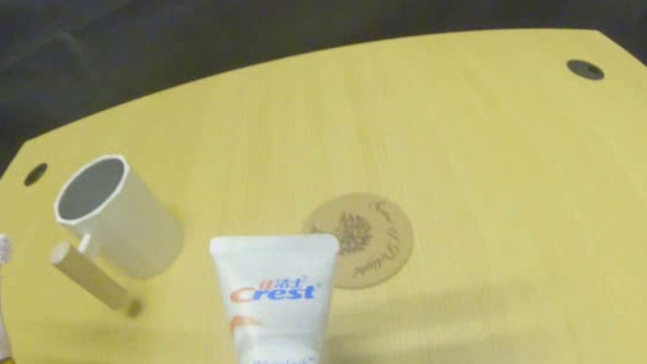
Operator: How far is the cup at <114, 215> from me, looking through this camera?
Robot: 254 mm.
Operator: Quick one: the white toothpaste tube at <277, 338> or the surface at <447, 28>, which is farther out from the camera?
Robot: The surface at <447, 28>.
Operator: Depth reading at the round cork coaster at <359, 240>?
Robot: 305 mm.
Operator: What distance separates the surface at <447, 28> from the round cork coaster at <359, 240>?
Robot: 456 mm.
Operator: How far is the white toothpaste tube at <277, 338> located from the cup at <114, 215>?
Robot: 205 mm.
